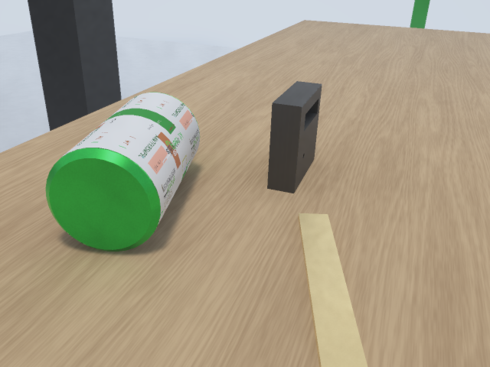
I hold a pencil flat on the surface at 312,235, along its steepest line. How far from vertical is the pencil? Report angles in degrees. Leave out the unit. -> 90
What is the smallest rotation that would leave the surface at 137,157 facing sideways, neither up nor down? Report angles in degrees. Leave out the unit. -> 54
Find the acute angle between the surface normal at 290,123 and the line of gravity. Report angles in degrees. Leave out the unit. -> 90
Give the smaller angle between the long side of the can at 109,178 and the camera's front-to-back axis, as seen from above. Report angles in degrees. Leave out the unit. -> 5
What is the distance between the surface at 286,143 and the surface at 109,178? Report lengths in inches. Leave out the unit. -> 5.4
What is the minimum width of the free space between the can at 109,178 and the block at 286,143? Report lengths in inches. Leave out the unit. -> 2.2
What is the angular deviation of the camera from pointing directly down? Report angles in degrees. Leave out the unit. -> 64
